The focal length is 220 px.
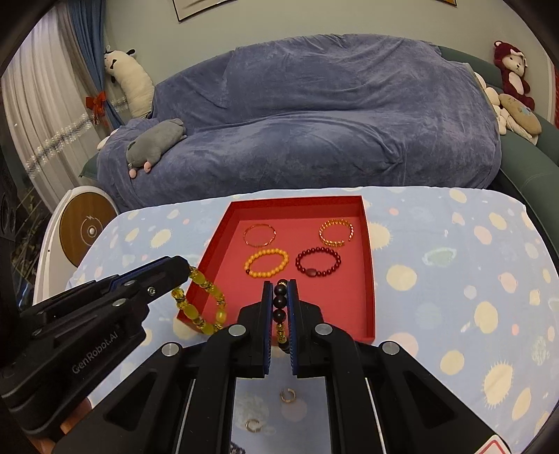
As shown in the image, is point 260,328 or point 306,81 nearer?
point 260,328

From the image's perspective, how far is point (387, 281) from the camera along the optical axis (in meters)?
0.28

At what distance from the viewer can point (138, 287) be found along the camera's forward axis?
83 millimetres

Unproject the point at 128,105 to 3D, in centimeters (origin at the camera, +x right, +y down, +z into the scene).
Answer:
(-130.4, -111.7, 126.2)

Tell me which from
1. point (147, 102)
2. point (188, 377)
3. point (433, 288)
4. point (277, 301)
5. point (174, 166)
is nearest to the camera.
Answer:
point (188, 377)

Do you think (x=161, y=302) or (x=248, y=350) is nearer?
(x=248, y=350)

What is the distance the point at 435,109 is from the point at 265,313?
1.18 m

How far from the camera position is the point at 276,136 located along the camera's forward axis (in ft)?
2.80

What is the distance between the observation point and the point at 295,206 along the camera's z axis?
38.3 cm

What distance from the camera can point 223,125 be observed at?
1.18 metres

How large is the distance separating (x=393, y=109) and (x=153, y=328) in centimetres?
125.4

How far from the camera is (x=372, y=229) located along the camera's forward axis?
0.35 metres

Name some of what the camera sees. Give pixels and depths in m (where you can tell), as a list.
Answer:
- yellow bead bracelet [201,304]
- dark bead bracelet [281,304]
- red tray [370,279]: 0.245 m

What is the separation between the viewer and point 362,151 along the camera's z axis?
29.79 inches

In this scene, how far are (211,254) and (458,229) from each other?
1.445 ft

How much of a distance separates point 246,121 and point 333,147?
0.62m

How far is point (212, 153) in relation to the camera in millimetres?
903

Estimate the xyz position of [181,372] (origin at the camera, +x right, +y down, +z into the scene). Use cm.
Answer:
(-3.6, 4.9, 6.1)
